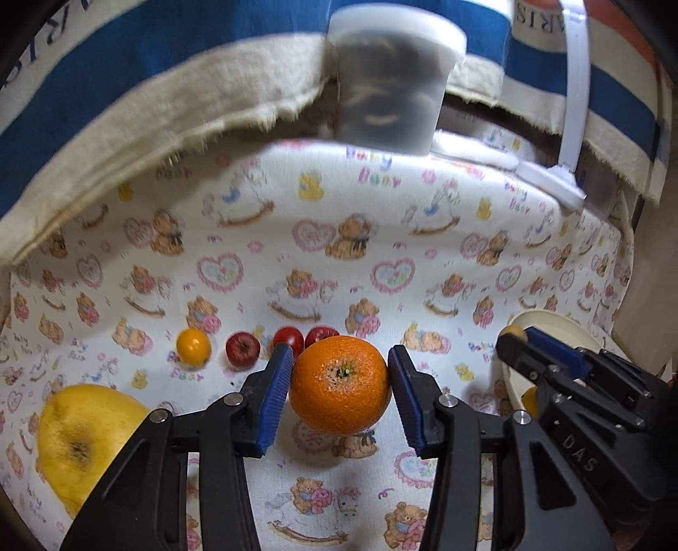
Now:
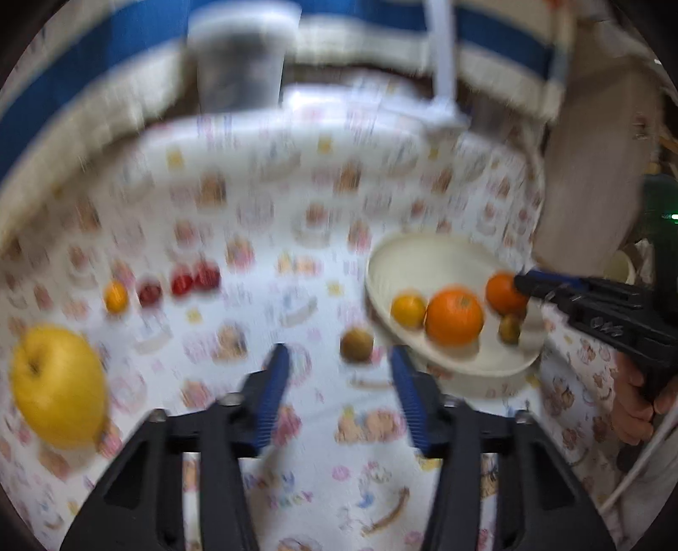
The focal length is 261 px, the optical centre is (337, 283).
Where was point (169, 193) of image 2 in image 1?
[291, 228]
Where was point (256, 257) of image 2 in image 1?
[380, 327]
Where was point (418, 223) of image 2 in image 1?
[533, 299]
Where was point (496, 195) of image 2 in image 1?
[596, 273]
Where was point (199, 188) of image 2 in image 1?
[335, 231]
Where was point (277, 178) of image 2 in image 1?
[429, 238]
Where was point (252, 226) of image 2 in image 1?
[385, 290]
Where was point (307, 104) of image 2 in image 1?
[460, 152]
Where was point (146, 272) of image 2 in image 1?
[239, 322]
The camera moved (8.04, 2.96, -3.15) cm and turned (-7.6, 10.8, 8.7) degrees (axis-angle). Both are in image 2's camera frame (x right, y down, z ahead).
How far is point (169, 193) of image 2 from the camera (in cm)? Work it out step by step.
Same point in image 1: (291, 228)
Lens distortion: too large to triangulate
Depth: about 18.3 cm
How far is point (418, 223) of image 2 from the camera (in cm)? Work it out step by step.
Same point in image 1: (533, 299)
Lens distortion: too large to triangulate
Depth: about 32.2 cm
